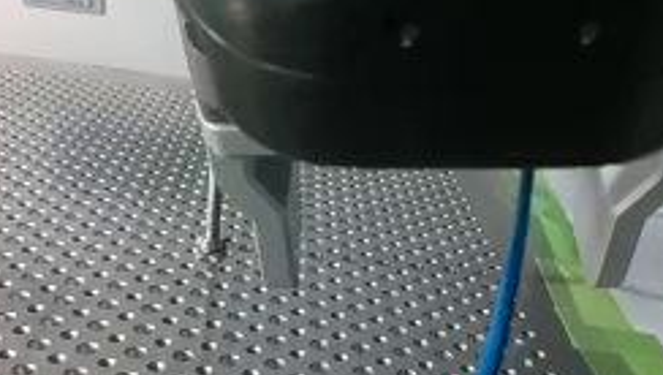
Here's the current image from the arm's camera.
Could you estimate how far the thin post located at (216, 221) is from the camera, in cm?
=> Around 46.6 cm
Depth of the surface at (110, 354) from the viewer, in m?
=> Around 0.355 m
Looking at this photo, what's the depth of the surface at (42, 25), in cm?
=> Around 126.8 cm
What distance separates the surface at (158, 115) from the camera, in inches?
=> Around 27.6 in
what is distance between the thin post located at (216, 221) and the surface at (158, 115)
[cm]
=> Around 26.1 cm
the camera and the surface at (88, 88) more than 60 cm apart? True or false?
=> True
